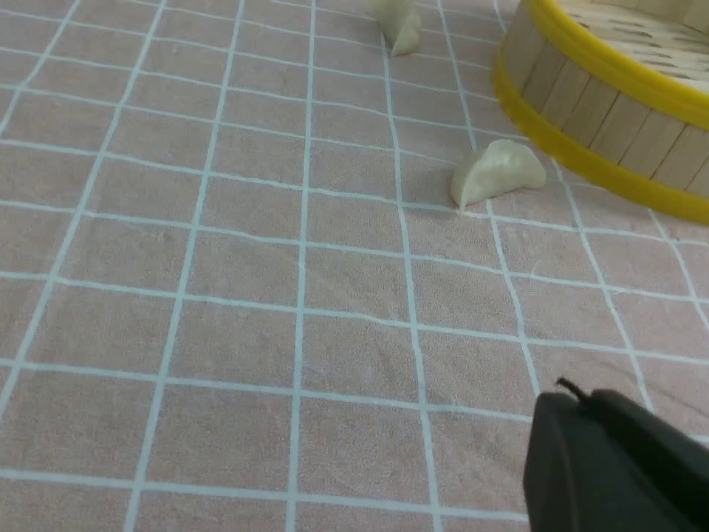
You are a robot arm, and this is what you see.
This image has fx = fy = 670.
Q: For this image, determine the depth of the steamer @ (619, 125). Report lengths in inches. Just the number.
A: 14.3
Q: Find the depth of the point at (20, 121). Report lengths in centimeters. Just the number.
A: 31.1
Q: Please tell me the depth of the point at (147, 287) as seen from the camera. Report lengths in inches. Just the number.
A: 10.2
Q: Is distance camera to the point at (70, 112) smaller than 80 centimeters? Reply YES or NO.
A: YES
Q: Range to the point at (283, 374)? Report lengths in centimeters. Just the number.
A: 24.5
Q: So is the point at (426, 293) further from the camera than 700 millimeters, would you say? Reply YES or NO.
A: NO
